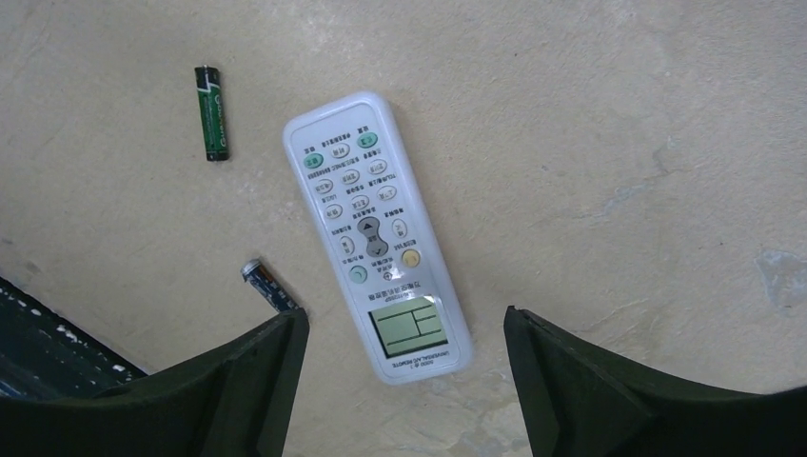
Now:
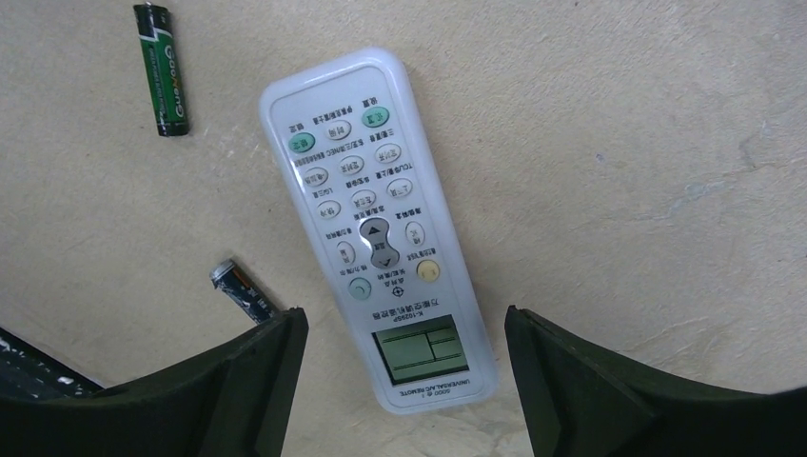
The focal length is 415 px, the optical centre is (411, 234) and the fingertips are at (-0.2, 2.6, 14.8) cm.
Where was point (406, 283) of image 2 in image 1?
[393, 268]
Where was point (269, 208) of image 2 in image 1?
[289, 217]
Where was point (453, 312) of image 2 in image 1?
[432, 293]
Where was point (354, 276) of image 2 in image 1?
[353, 264]
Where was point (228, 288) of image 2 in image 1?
[255, 281]
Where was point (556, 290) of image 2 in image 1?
[520, 278]
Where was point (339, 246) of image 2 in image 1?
[341, 239]
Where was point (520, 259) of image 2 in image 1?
[488, 252]
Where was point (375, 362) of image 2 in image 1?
[371, 337]
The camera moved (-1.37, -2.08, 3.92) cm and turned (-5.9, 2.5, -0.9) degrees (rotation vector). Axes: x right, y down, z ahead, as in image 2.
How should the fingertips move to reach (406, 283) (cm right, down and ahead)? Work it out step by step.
Match in image 1: (393, 268)
Lens distortion: small
With the camera's turn undone = (393, 268) rotated by (5.9, -2.5, 0.9) degrees = (375, 225)
Shift in y = 225 − 283 = -58 px
Pixels from centre = 225 − 234 = -9 px
Depth = (focal length × move down − pixels from centre × move ahead) ÷ shift = (415 × (-2.08) − (-9) × 3.92) ÷ (-58) = (-863.2 − (-35.28)) ÷ (-58) = -827.92 ÷ (-58) = 14.3 cm
Right of the camera = (x − centre x) × depth ÷ focal length = (406 − 411) × 14.3 ÷ 415 = -0.2 cm
Down from the camera = (y − centre y) × depth ÷ focal length = (283 − 234) × 14.3 ÷ 415 = 1.7 cm
Offset = (right, down, depth) − fingertips = (-0.2, 1.7, 14.3) − (-0.2, 2.6, 14.8) = (0.0, -0.9, -0.5) cm
Between the fingers? maybe
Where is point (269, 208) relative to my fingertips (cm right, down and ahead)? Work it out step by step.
Match in image 1: (289, 217)
Lens distortion: small
With the camera's turn undone = (289, 217) rotated by (5.9, -2.5, 0.9) degrees = (268, 171)
Shift in y = 171 − 208 = -37 px
Pixels from centre = 171 − 234 = -63 px
Depth = (focal length × move down − pixels from centre × move ahead) ÷ shift = (415 × (-2.08) − (-63) × 3.92) ÷ (-37) = (-863.2 − (-246.96)) ÷ (-37) = -616.24 ÷ (-37) = 16.7 cm
Right of the camera = (x − centre x) × depth ÷ focal length = (269 − 411) × 16.7 ÷ 415 = -5.7 cm
Down from the camera = (y − centre y) × depth ÷ focal length = (208 − 234) × 16.7 ÷ 415 = -1.0 cm
Offset = (right, down, depth) − fingertips = (-5.7, -1.0, 16.7) − (-0.2, 2.6, 14.8) = (-5.5, -3.6, 1.9) cm
Between the fingers? no
